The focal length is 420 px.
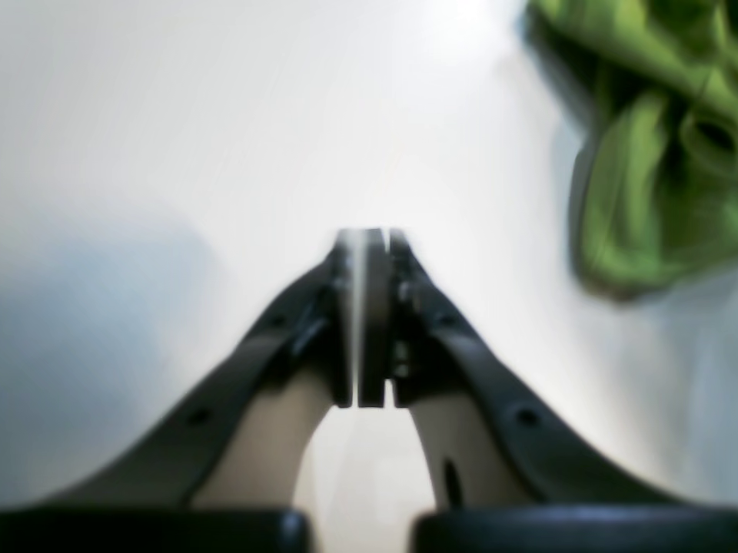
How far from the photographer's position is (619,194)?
7.83 inches

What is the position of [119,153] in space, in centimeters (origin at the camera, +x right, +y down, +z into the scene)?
(-10.8, -5.3, 18.0)

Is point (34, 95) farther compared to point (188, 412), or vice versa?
point (34, 95)

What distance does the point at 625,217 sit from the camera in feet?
0.647

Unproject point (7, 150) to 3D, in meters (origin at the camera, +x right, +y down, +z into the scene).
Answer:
(-0.153, -0.054, 0.175)

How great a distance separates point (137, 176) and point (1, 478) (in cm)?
12.4

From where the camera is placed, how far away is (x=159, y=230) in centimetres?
17.4

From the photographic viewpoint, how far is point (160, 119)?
0.186 m

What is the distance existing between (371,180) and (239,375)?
0.451ft

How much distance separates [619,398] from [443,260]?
0.097 meters

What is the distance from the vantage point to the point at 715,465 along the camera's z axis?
180 mm

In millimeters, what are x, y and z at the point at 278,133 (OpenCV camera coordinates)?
(-41, -65, 191)

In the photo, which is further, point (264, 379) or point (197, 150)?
point (197, 150)

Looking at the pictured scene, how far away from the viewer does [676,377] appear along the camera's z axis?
0.187 metres

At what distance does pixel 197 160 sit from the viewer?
18.3cm

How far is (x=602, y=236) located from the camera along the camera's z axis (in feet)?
0.639

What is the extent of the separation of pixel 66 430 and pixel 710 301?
283mm

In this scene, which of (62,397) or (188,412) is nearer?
(188,412)

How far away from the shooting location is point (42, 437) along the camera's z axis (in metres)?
0.150

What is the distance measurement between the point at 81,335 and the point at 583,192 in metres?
0.229

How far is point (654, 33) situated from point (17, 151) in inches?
11.79
